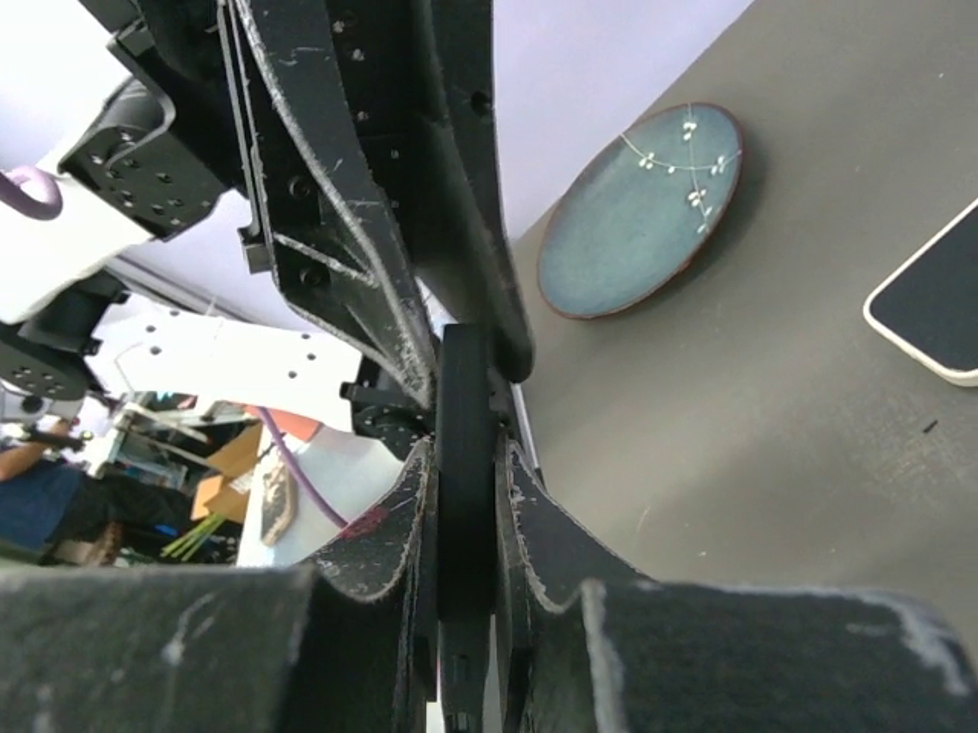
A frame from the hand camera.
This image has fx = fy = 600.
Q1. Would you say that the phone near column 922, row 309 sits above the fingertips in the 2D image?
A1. Yes.

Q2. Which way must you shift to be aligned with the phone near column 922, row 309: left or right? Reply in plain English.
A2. To reach the phone near column 922, row 309, the hand has to go right.

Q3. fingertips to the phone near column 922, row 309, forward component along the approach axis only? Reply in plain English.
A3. Measured along the approach axis, the fingertips are short of the phone near column 922, row 309 by 13.9 centimeters.

